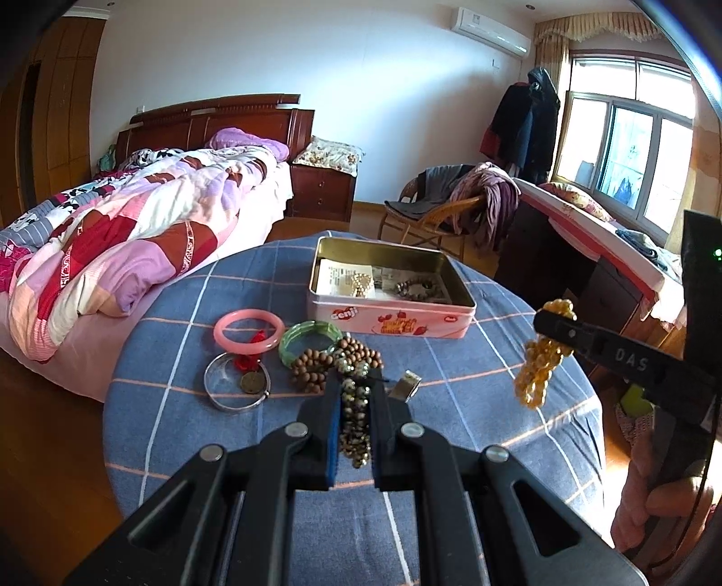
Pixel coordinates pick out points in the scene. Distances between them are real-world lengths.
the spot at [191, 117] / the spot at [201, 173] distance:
64.3 inches
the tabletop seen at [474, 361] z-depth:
11.4 inches
